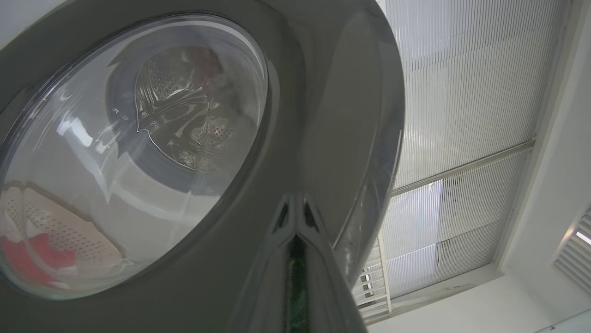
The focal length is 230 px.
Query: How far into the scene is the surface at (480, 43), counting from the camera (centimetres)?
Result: Approximately 125.8 centimetres.
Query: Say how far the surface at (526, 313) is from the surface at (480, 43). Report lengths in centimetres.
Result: Estimated: 191.4 centimetres.
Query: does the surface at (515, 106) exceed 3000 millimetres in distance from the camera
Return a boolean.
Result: False
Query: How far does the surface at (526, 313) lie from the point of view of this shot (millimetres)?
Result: Depth: 1528 millimetres.
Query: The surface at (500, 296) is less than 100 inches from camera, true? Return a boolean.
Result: True
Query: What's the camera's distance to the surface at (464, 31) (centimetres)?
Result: Roughly 123.6 centimetres.
